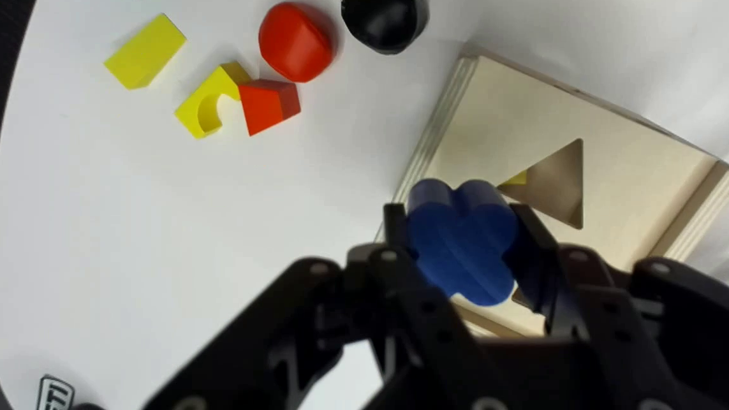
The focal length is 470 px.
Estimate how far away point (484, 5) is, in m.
0.340
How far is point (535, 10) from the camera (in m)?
0.335
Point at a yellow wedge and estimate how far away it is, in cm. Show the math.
Pixel: (145, 49)
Edges: (119, 81), (175, 25)
Size in pixels = sqrt((175 - 119)**2 + (81 - 25)**2) = 79 px
Physical size ~ 6.6 cm
Depth = focal length * physical size / size in pixels = 470 * 6.6 / 79 = 39.3 cm
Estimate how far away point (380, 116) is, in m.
0.382
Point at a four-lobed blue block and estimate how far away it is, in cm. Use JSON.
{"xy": [461, 250], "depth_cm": 15.5}
